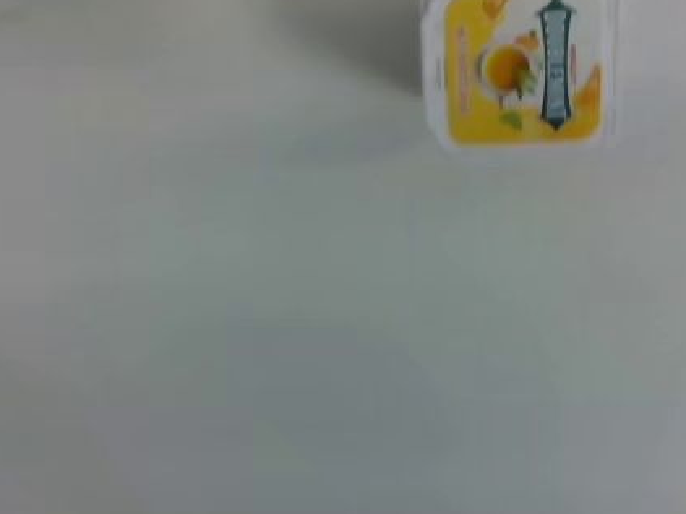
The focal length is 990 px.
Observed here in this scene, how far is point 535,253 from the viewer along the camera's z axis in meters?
0.305

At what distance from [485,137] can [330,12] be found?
9.0 cm

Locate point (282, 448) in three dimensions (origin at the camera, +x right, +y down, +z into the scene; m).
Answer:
(-0.020, 0.065, 0.333)

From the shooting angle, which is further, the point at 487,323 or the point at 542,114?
the point at 487,323

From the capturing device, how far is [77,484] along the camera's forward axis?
345 millimetres

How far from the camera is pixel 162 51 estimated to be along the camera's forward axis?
300 millimetres

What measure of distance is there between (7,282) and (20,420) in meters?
0.049

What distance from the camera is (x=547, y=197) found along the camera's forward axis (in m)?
0.300

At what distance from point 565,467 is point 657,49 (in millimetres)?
135

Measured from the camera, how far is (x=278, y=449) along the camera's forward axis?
33.3 centimetres

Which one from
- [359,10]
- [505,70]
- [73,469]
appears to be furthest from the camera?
[73,469]

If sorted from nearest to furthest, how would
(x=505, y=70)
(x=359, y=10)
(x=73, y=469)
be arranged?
(x=505, y=70), (x=359, y=10), (x=73, y=469)

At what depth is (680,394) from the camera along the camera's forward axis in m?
0.312

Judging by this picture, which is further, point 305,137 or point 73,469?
point 73,469

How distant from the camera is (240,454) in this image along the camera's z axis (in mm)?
335

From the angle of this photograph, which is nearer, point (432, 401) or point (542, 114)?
point (542, 114)

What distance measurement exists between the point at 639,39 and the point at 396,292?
0.341ft

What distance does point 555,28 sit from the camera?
8.42 inches

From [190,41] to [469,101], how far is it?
4.37 inches

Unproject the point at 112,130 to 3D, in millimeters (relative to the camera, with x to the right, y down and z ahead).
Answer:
(-71, -39, 309)

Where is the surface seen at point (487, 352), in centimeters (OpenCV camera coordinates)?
(4.6, 3.1, 31.5)

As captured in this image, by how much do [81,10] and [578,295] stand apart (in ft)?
0.569

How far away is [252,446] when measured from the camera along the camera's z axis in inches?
13.13
